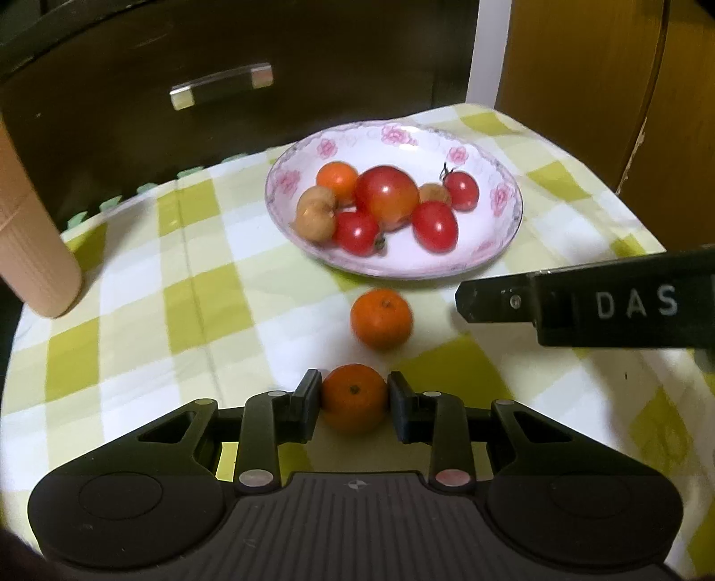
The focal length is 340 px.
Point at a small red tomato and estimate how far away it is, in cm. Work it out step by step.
Position in the image: (435, 229)
Edges: (431, 201), (439, 253)
Size in pixels = √((439 − 431)² + (253 − 201)²) = 53 px
Real size ≈ 3.4 cm
Distance from the camera = focal length × real size / size in pixels = 340 × 3.4 / 53 = 21.8 cm
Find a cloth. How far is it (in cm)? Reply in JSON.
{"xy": [199, 301], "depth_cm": 20.0}
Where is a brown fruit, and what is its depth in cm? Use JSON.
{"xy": [430, 192], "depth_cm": 21.9}
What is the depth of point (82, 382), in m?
0.16
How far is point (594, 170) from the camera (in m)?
0.59
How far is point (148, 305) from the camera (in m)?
0.20
